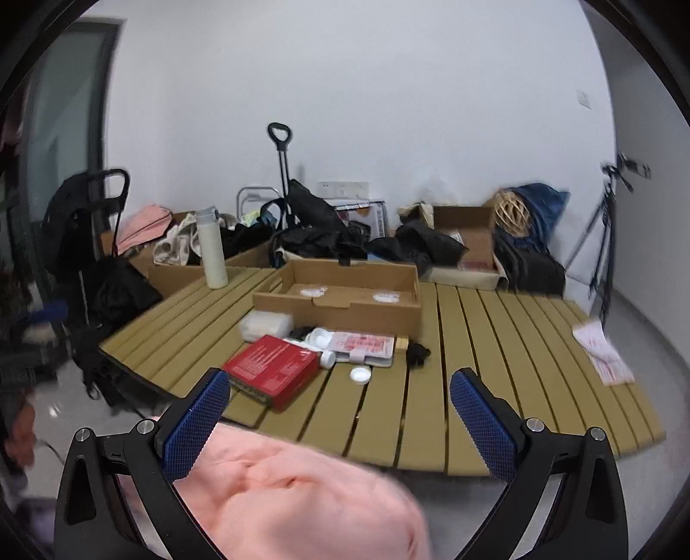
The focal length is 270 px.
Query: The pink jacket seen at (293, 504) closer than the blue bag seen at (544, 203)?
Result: Yes.
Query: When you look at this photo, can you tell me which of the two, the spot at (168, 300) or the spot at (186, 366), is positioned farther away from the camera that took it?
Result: The spot at (168, 300).
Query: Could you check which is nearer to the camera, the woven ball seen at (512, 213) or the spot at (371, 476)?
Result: The spot at (371, 476).
